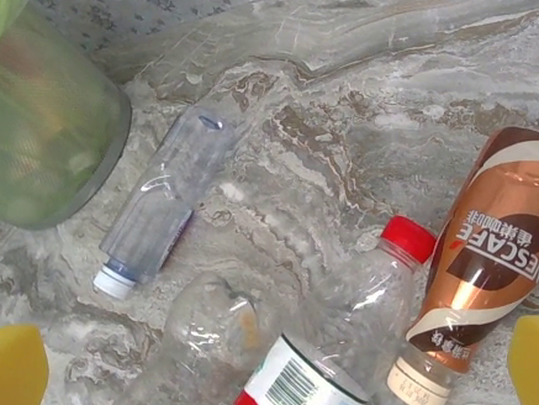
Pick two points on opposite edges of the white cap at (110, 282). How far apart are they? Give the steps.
Physical span ≈ 3.0 cm
Edges: (97, 275), (128, 292)
Span in the image = √((128 - 97)² + (292 - 275)²) = 35 px
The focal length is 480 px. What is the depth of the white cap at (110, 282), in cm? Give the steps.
Distance from the camera = focal length · physical span / span in the image = 480 · 3.0 / 35 = 41.1 cm
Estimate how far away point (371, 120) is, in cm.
40.2
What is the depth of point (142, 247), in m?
0.41
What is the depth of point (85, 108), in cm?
52.5
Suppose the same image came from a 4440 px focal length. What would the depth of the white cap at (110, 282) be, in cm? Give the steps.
Distance from the camera = focal length · physical span / span in the image = 4440 · 3.0 / 35 = 380.6 cm
